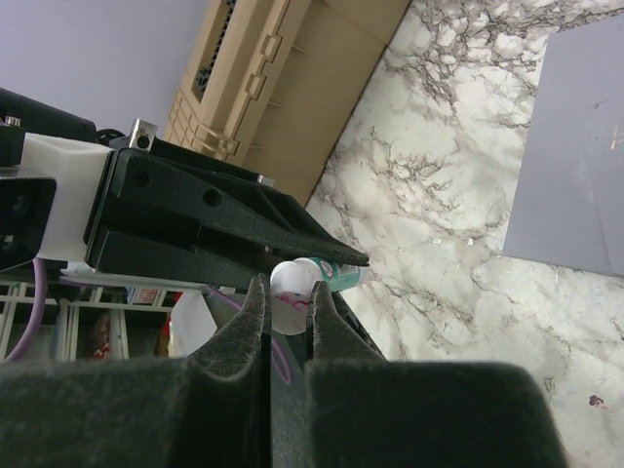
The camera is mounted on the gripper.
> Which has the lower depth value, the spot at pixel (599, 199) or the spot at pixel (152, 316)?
the spot at pixel (599, 199)
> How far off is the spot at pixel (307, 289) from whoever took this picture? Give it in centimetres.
15 cm
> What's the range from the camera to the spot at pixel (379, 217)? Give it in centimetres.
52 cm
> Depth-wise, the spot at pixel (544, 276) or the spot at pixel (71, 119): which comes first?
the spot at pixel (71, 119)
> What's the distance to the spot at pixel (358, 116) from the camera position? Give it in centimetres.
59 cm
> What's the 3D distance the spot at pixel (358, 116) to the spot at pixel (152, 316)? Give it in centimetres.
283 cm
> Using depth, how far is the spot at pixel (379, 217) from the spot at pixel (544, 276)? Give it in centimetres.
22 cm
